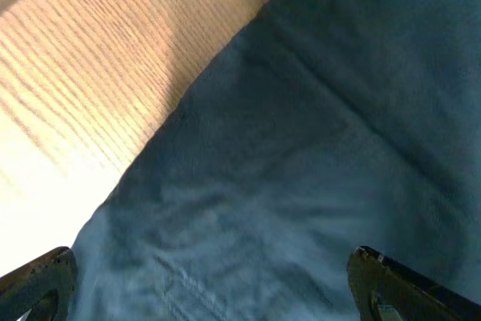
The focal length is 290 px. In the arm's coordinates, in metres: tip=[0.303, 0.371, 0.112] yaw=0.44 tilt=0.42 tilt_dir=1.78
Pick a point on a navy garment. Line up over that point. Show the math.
Navy garment: at (321, 153)
Spot straight below the gripper: (201, 216)
Offset right in the image ~ 0.070 m
Offset up in the image ~ 0.034 m
Image right, in the arm's axes = (cos(yaw), sin(yaw)) = (cos(0.44), sin(0.44)) = (0.905, 0.426)
Image up, in the arm's axes = (-sin(yaw), cos(yaw)) = (-0.426, 0.905)
Move = offset right * image right + offset up * image up = 0.070 * (0.905, 0.426) + 0.034 * (-0.426, 0.905) = (0.049, 0.061) m
New position = tip + move = (0.303, 0.371) + (0.049, 0.061) = (0.352, 0.432) m
Distance to move = sqrt(0.049**2 + 0.061**2) = 0.078 m
Lined up before moving (within 0.02 m)? 0.078 >= 0.02, so no
